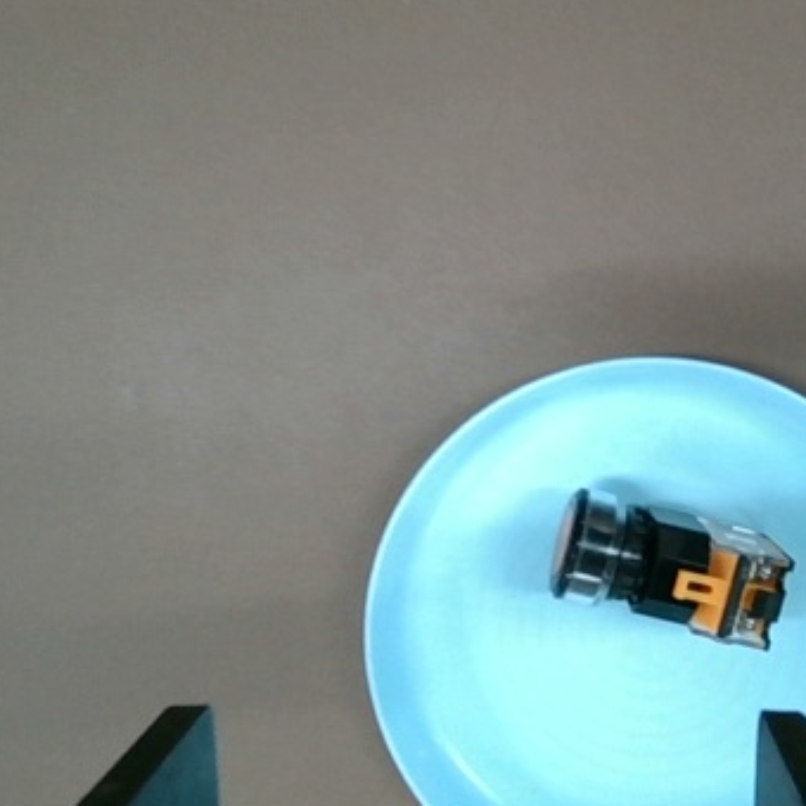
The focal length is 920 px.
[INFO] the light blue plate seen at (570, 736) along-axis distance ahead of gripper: 14.1 centimetres
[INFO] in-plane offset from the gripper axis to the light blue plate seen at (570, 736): 1.9 centimetres right, 5.9 centimetres down
